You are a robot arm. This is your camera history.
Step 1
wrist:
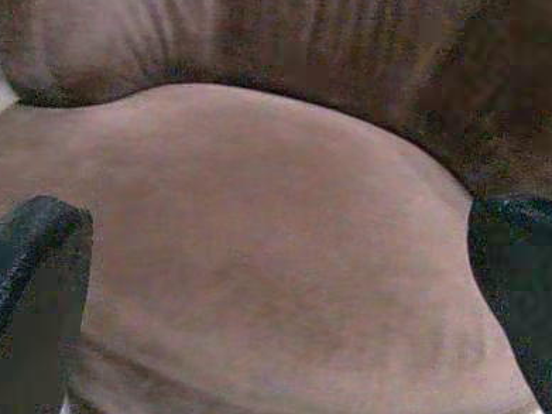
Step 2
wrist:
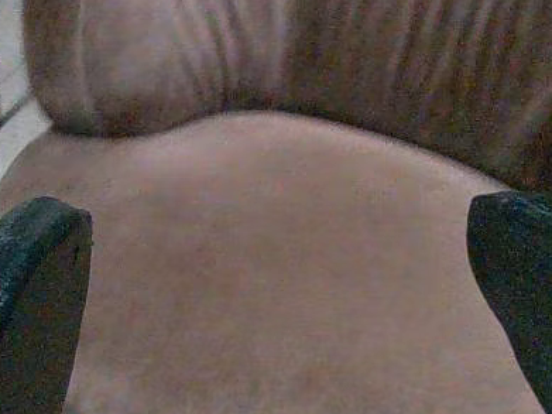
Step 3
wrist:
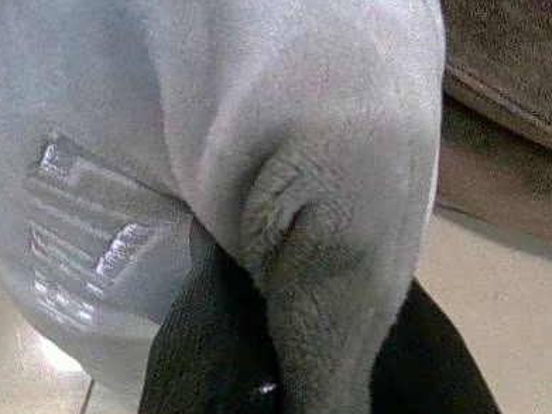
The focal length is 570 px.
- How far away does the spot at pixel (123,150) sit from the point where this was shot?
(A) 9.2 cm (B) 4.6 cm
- A
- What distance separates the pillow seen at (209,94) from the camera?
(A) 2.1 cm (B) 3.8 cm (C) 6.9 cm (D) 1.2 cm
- C
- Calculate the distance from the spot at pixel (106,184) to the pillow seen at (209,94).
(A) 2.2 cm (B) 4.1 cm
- B
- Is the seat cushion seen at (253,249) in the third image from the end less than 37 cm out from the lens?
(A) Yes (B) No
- B
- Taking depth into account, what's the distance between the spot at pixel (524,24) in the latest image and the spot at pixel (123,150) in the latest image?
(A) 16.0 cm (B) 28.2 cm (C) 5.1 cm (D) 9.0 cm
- A
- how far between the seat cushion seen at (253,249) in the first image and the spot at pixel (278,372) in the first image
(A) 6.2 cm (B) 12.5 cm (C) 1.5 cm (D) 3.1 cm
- B
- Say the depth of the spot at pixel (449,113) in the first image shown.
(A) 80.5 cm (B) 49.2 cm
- A
